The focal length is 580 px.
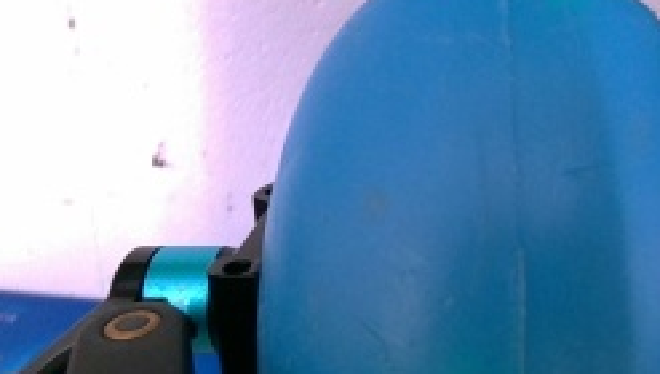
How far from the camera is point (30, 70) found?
31.0 centimetres

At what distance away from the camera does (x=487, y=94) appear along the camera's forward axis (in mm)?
71

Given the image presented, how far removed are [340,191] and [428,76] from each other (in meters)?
0.019

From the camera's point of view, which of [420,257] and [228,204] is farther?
[228,204]

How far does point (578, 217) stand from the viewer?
0.064m

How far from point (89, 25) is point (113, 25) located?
1.2 cm

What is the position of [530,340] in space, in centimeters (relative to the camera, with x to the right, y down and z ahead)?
(2.2, 1.7, 6.1)

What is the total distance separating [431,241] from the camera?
2.62 inches

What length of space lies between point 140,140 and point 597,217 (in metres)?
0.280

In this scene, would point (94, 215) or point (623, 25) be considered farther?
point (94, 215)

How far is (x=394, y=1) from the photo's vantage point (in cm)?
8.5

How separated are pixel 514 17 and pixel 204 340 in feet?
0.217

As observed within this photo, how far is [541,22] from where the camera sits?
0.075 metres

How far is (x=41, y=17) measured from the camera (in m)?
0.300

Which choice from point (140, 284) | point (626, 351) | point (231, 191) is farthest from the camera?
point (231, 191)

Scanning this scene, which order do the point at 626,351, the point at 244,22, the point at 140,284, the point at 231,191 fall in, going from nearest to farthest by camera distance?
the point at 626,351 < the point at 140,284 < the point at 244,22 < the point at 231,191

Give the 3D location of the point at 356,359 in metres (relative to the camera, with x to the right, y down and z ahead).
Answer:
(0.003, 0.020, 0.066)

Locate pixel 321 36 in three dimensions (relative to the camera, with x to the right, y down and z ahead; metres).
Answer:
(-0.003, -0.072, 0.282)

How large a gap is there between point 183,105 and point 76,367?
0.797ft

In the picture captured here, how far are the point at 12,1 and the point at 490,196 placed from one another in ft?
0.984

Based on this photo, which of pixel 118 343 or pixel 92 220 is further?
pixel 92 220

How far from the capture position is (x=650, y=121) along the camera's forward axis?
0.068m

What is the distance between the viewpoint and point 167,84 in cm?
30.1
